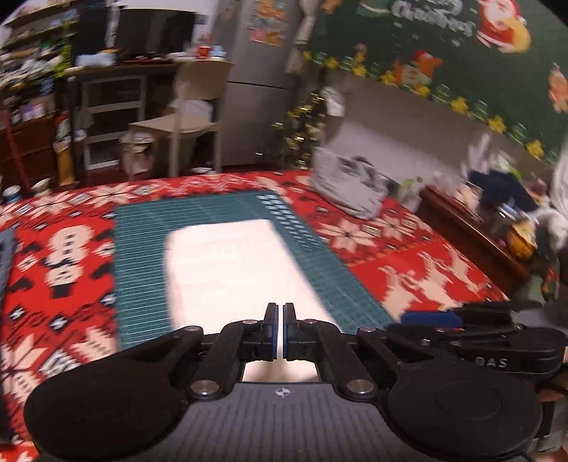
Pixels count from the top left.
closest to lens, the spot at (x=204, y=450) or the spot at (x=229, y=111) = The spot at (x=204, y=450).
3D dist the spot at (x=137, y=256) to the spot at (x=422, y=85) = 120 cm.
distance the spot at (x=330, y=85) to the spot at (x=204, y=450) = 169 cm.
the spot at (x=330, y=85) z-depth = 136 cm.
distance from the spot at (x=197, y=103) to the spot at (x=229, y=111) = 22 cm.
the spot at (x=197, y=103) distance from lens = 141 cm.
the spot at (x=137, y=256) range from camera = 30 cm.
